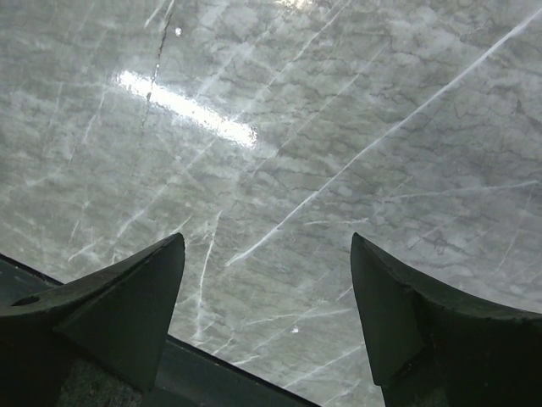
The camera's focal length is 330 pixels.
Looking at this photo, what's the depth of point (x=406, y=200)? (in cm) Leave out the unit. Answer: 22.7
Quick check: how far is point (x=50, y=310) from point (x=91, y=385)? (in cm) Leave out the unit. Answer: 2.4
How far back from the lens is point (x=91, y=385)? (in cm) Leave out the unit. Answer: 7.7
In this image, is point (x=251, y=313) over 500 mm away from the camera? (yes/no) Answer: No
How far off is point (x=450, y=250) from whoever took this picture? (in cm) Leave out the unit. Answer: 23.4
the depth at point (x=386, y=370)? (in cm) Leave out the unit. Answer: 9.9
